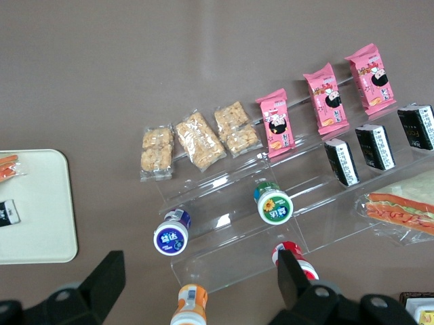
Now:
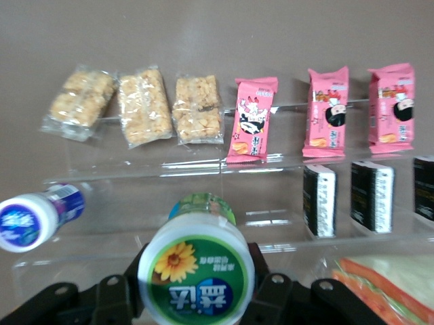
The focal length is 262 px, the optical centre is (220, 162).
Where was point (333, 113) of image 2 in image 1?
[331, 99]
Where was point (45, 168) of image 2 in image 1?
[145, 205]
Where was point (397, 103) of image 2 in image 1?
[374, 75]
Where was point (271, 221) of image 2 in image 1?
[314, 187]
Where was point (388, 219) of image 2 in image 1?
[391, 159]
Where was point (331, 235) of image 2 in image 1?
[357, 181]
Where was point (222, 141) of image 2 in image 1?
[261, 145]
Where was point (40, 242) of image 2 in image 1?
[185, 245]
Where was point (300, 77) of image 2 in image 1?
[297, 78]
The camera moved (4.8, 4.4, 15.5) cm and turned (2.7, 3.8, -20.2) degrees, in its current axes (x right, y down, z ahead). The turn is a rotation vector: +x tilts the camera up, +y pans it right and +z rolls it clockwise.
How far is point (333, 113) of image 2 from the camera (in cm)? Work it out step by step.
Same point in image 1: (331, 99)
Lens distortion: small
With the camera's turn undone = (331, 99) rotated by (-2.7, -3.8, 20.2) degrees = (323, 151)
Parallax in y = 151 − 113 = 38 px
Pixels from centre = 151 − 162 = -11 px
Depth = (focal length × move down − pixels from centre × move ahead) ÷ parallax = (262 × 4.4 − (-11) × 15.5) ÷ 38 = (1152.8 − (-170.5)) ÷ 38 = 1323.3 ÷ 38 = 34.8 cm
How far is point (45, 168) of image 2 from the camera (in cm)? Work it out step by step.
Same point in image 1: (145, 205)
Lens distortion: small
With the camera's turn undone = (145, 205) rotated by (-2.7, -3.8, 20.2) degrees = (113, 186)
Parallax in x = 113 − 45 = 68 px
Pixels from centre = 113 − 220 = -107 px
Depth = (focal length × move right − pixels from centre × move ahead) ÷ parallax = (262 × 4.8 − (-107) × 15.5) ÷ 68 = (1257.6 − (-1658.5)) ÷ 68 = 2916.1 ÷ 68 = 42.9 cm
